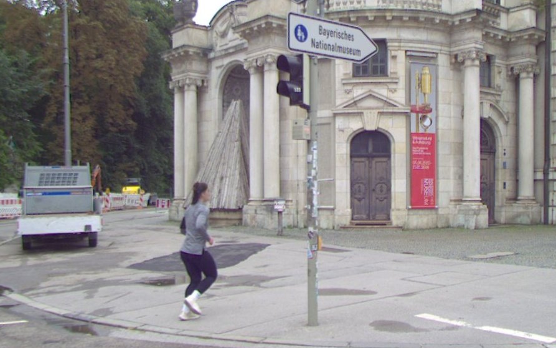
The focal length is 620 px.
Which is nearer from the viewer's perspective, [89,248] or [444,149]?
[89,248]

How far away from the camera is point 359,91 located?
2106 cm

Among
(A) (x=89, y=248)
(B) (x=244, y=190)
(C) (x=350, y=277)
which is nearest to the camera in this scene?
(C) (x=350, y=277)

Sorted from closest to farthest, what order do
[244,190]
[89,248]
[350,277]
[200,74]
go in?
[350,277]
[89,248]
[244,190]
[200,74]

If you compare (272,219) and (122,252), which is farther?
(272,219)

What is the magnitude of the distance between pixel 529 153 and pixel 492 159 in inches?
54.1

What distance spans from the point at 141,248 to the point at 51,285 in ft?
19.4

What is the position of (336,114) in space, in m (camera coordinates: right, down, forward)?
(2.06, -1.97, 21.40)

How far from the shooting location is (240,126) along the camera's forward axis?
24560mm

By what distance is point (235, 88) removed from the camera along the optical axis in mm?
26633

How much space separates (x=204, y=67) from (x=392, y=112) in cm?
965

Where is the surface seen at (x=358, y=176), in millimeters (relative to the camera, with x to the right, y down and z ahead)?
(2809, 68, 21382)

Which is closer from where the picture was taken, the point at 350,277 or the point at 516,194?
the point at 350,277

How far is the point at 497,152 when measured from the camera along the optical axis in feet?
78.4

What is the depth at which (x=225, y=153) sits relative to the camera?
79.3 ft

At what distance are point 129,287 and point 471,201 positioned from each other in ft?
46.5

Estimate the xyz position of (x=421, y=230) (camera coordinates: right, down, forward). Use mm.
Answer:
(4799, 1804, 20246)

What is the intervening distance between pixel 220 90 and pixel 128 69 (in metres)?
33.0

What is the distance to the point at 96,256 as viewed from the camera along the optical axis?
15.2 metres

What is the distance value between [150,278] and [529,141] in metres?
17.2

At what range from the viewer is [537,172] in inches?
932

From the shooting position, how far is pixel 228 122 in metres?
24.9

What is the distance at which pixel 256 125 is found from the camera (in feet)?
74.7
